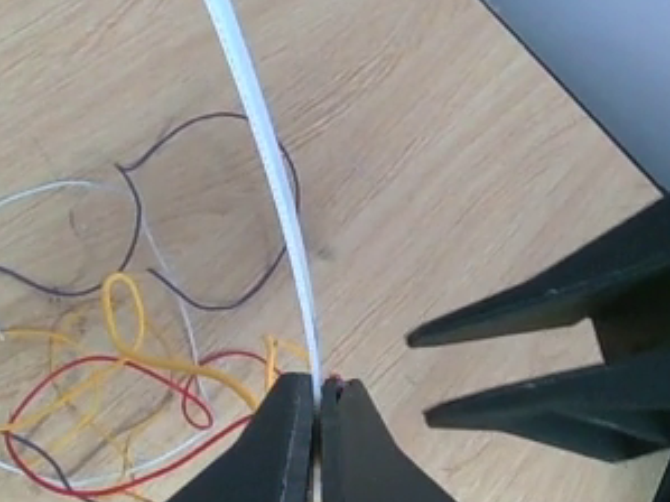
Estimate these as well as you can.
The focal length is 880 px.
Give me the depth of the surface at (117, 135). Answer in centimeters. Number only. 49.2
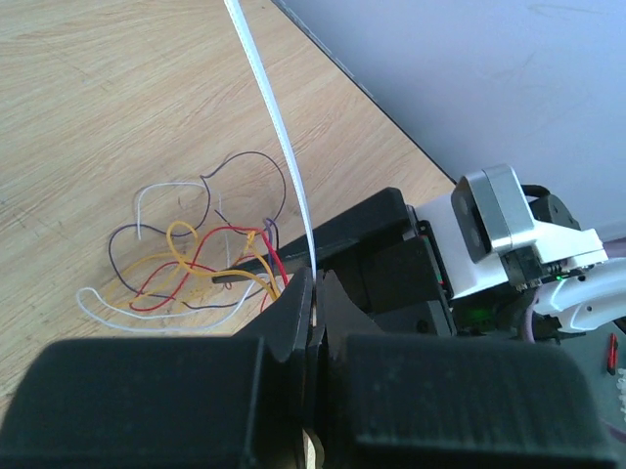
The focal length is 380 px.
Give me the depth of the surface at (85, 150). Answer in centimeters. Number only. 40.9
